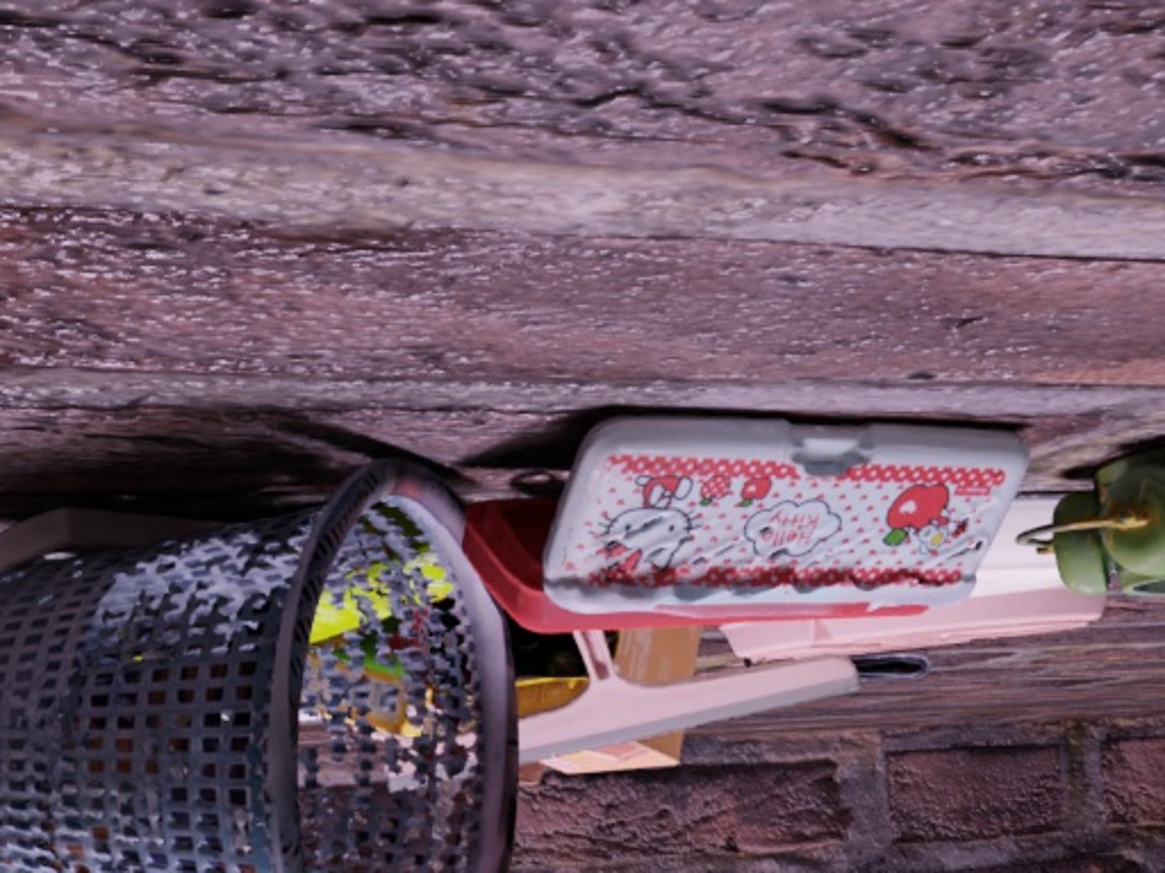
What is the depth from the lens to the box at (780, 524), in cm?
81.7
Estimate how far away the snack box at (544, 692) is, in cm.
115.3
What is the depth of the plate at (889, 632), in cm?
123.5
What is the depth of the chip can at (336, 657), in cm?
122.9
